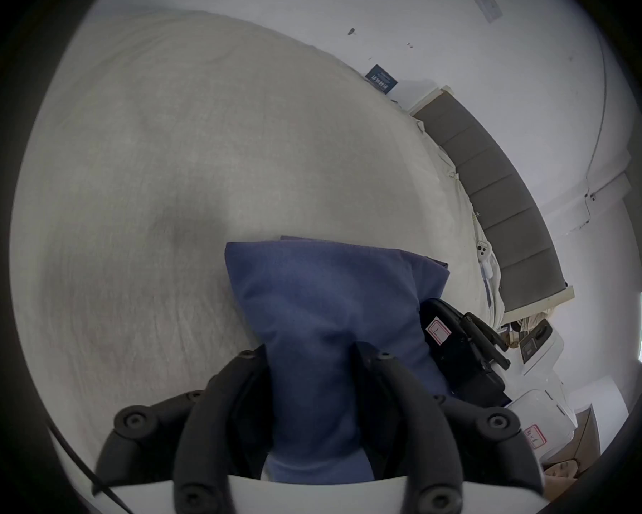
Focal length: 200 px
<question>What's the depth to the surface at (497, 240) (centimeters)? Format: JSON</question>
<answer>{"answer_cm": 57.8}</answer>
<question>Relative to the camera, is the surface at (376, 289) farther off than the surface at (280, 338)? Format: JSON</question>
<answer>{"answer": true}</answer>
<question>Determine whether the surface at (301, 364) is positioned farther from the camera than the surface at (293, 198). Format: JSON</question>
<answer>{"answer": false}</answer>
<question>What's the camera depth reading for the surface at (248, 178) (centimeters)? Format: JSON</question>
<answer>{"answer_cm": 13.7}</answer>
<question>Camera-to-surface at (259, 145) range (centimeters)? Format: JSON</question>
<answer>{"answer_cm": 15.3}</answer>
